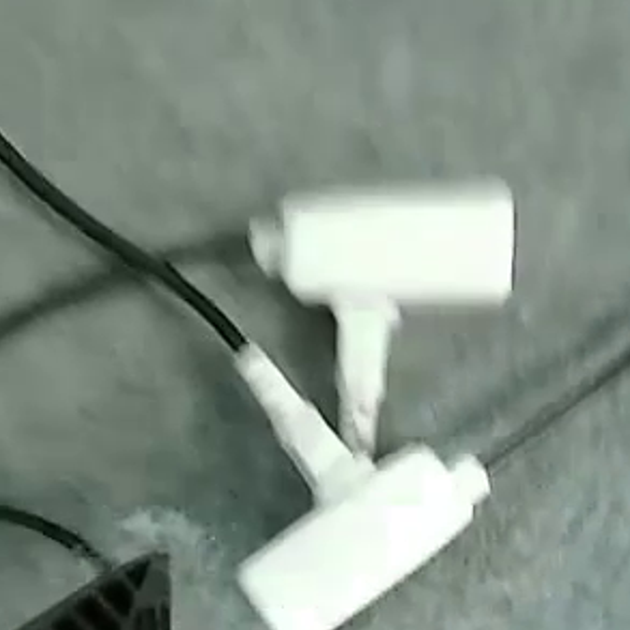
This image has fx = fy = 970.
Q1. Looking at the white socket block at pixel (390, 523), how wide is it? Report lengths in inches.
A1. My estimate is 0.8 in.

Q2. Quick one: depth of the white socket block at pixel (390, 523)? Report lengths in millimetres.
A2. 193 mm.

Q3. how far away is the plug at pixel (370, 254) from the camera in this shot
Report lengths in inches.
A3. I'd say 8.1 in.

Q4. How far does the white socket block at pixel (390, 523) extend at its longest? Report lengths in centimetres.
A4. Probably 5.6 cm.

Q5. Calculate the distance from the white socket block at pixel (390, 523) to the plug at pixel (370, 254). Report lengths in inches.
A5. Straight line: 2.3 in.

